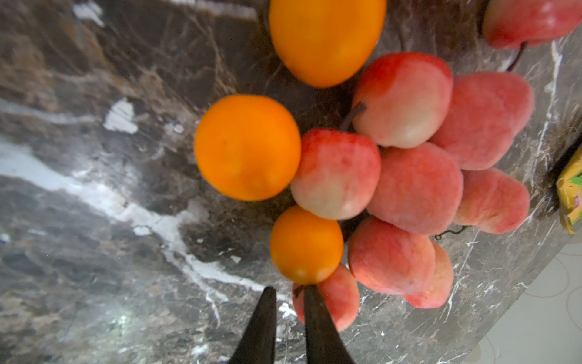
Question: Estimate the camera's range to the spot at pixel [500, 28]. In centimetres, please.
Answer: Roughly 9.6 centimeters from the viewpoint.

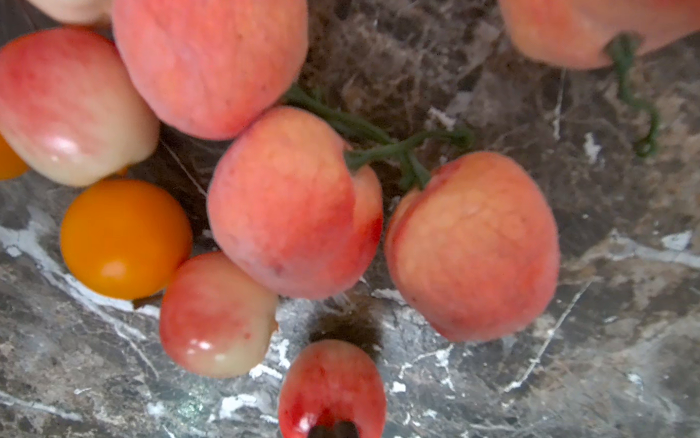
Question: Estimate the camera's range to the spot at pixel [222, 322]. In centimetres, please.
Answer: Roughly 8.8 centimeters from the viewpoint.

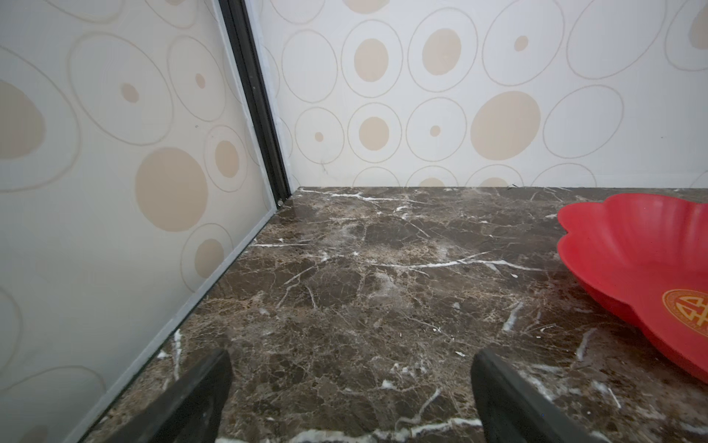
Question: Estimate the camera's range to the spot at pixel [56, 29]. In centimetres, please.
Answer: Roughly 22.0 centimeters from the viewpoint.

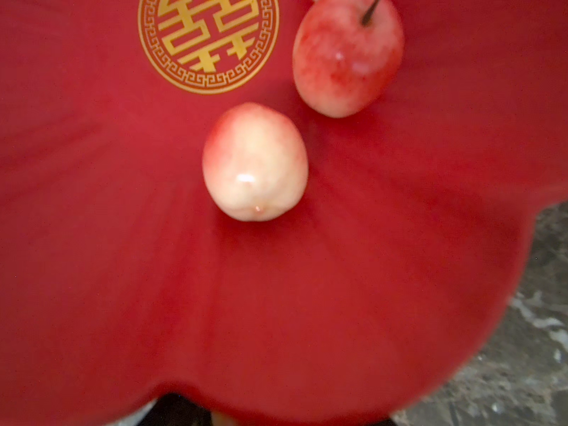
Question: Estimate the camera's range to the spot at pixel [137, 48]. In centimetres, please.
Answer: Roughly 9.6 centimeters from the viewpoint.

